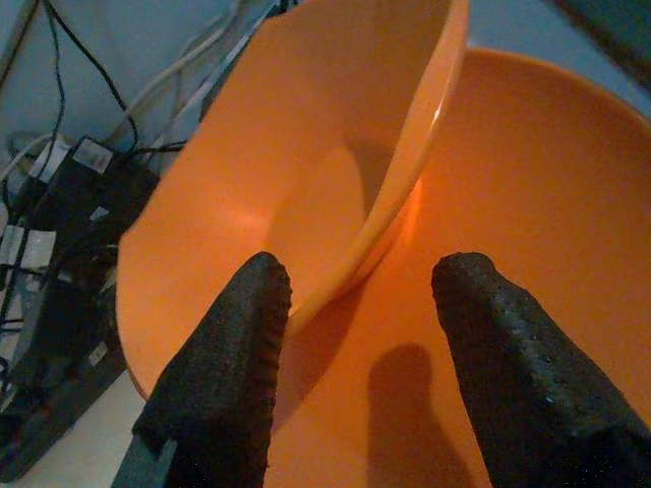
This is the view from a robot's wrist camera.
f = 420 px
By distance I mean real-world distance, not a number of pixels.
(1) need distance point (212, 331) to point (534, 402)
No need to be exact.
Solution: roughly 5 cm
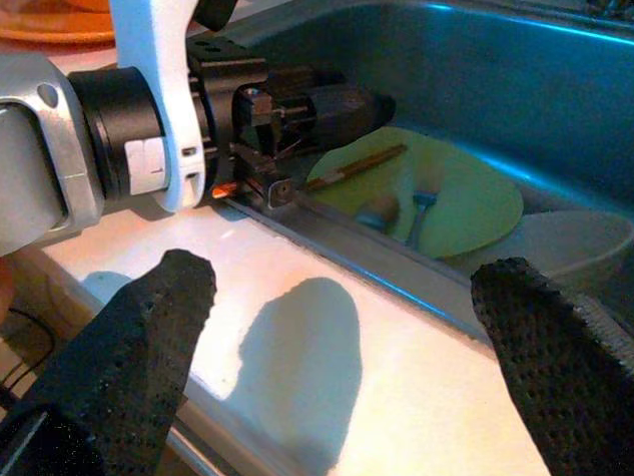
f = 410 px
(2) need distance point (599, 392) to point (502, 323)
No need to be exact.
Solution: roughly 3 cm
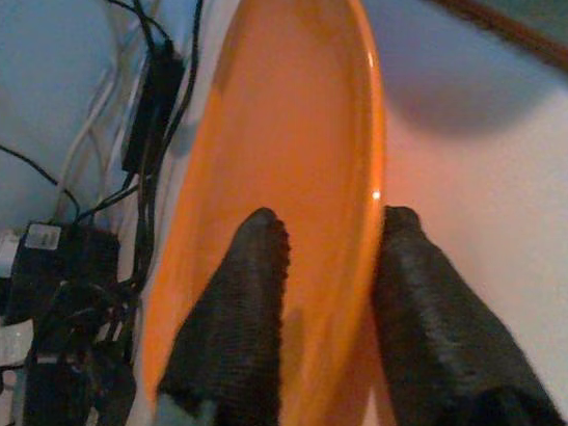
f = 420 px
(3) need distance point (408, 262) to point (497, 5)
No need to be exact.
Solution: roughly 8 cm
